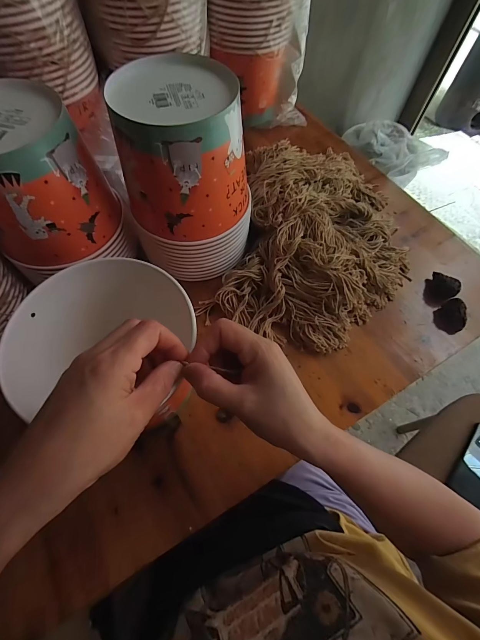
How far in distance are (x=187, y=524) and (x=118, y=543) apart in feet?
0.230

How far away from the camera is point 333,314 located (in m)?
0.391

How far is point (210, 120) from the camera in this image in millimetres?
273

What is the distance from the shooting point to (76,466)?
0.532 feet

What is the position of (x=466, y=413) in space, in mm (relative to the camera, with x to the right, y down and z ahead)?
(485, 201, 642)

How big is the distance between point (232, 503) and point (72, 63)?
570mm

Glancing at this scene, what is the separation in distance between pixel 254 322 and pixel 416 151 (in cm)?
107.7

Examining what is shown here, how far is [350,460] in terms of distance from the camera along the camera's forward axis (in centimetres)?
23.4

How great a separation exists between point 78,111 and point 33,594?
584mm

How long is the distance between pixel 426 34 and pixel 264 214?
1173mm

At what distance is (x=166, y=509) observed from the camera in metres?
0.319

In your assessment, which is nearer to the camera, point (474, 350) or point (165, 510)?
point (165, 510)

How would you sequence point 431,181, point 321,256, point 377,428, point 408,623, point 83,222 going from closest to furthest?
point 408,623
point 83,222
point 321,256
point 377,428
point 431,181

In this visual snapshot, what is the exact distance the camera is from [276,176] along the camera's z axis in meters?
0.455

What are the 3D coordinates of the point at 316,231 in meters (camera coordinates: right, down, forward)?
(0.106, -0.123, 0.417)

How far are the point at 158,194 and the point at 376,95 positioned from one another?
4.011 ft

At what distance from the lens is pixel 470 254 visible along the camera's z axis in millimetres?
465

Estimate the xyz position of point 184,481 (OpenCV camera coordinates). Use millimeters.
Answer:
(-61, 178, 331)

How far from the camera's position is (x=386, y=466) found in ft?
0.835

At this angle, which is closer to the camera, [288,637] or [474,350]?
[288,637]

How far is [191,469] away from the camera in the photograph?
0.337 meters

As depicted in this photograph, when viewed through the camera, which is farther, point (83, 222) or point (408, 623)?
point (83, 222)

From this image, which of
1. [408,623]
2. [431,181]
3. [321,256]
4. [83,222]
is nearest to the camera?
[408,623]
